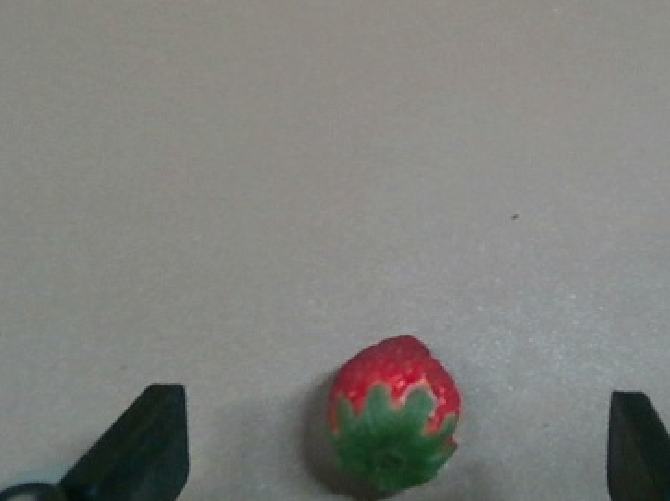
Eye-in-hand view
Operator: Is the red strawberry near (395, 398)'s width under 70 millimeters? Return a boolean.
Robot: true
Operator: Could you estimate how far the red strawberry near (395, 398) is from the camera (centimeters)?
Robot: 15.1
